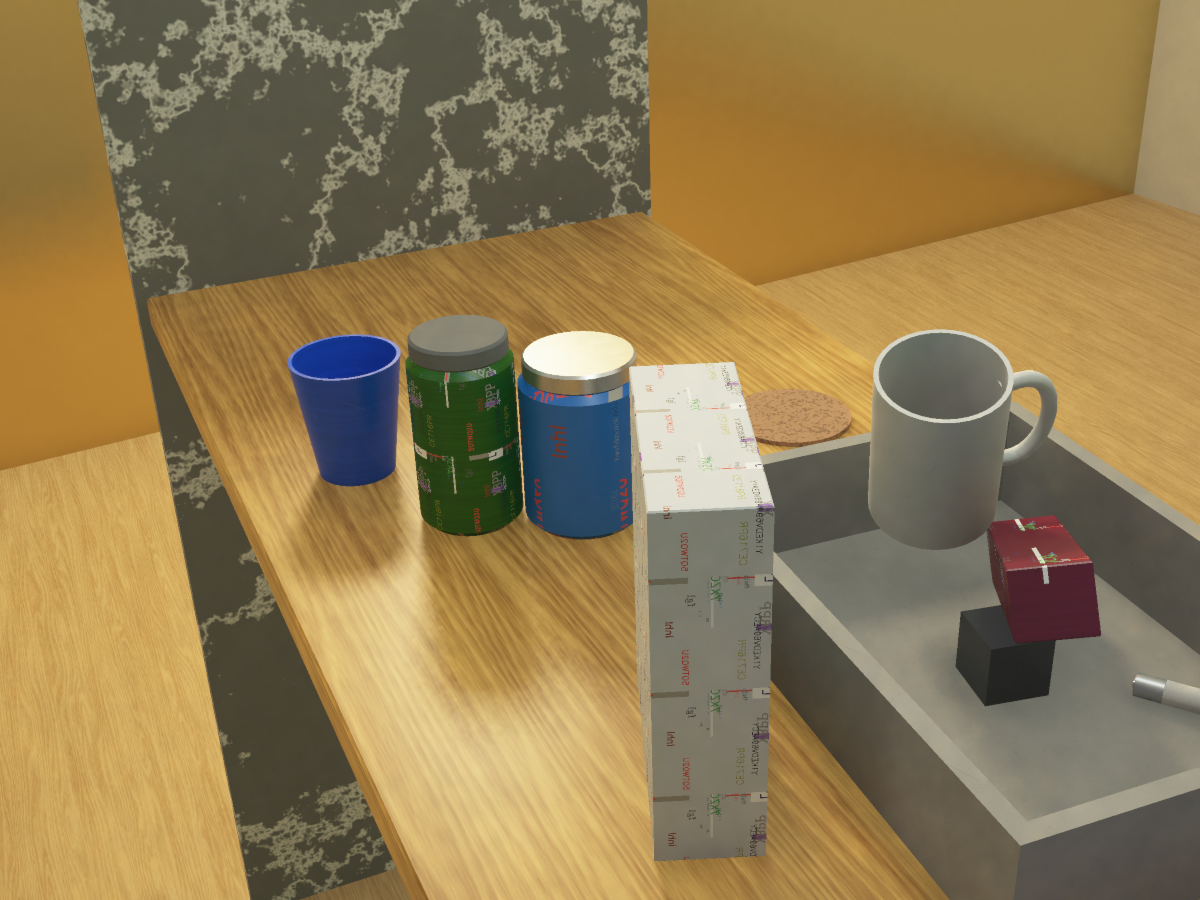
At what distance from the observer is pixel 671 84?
3.39 metres

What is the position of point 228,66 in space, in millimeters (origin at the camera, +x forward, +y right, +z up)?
(1432, -361, 372)

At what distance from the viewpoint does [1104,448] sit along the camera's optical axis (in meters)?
2.91

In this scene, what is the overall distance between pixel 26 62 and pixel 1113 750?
247.2 centimetres

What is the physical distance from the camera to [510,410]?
3.373 feet

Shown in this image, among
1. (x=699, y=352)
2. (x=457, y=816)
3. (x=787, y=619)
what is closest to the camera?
(x=457, y=816)

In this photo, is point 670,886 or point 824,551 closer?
point 670,886

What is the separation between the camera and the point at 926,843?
742 millimetres

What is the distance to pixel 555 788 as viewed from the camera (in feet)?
2.67

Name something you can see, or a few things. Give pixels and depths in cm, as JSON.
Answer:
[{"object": "jar", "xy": [464, 424], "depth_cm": 100.9}, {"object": "box", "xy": [701, 609], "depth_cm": 68.9}]

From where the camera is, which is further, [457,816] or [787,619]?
[787,619]

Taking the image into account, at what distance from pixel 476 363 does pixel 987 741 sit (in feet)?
1.34

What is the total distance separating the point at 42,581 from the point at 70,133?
33.57 inches

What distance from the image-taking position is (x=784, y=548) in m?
1.02

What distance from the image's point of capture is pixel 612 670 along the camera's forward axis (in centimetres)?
90.8

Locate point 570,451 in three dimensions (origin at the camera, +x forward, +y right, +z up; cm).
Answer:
(100.8, -2.0, -0.1)

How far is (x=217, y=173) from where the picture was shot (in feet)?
4.82

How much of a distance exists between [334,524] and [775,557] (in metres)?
0.36
